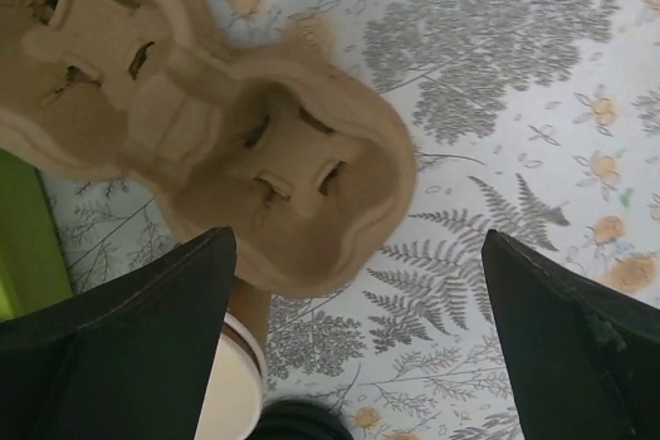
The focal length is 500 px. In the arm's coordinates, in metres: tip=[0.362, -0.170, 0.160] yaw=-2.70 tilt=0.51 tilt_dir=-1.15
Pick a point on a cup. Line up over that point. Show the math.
Cup: at (235, 391)
Going straight down, the gripper lands at: (359, 140)
Offset right in the picture ≈ -0.056 m
Offset up in the picture ≈ -0.097 m
Picture right, in the arm's axes = (cos(yaw), sin(yaw)) = (cos(-2.70), sin(-2.70)) = (-0.904, -0.427)
Picture up, in the arm's axes = (-sin(yaw), cos(yaw)) = (0.427, -0.904)
Move = offset right * picture right + offset up * picture up = -0.056 * (-0.904, -0.427) + (-0.097) * (0.427, -0.904) = (0.009, 0.112) m
Target = tip + move = (0.362, -0.170) + (0.009, 0.112) = (0.371, -0.058) m
Distance to move = sqrt(0.009^2 + 0.112^2) = 0.112 m
Lined up already (within 0.02 m)? 0.112 >= 0.02, so no
